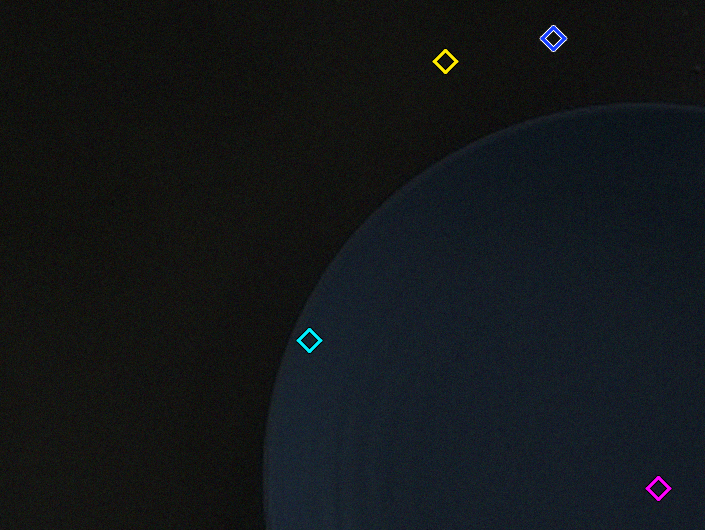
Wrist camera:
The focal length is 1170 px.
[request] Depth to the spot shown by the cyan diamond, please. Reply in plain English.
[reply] Maybe 35.9 cm.
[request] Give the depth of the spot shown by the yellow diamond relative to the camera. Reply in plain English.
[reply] About 40.0 cm from the camera.
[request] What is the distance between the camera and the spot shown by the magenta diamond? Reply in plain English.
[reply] About 36.6 cm.
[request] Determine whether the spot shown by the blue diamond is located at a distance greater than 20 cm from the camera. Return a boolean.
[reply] True
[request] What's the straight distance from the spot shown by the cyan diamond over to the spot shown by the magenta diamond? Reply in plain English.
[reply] Somewhere around 11.9 cm.
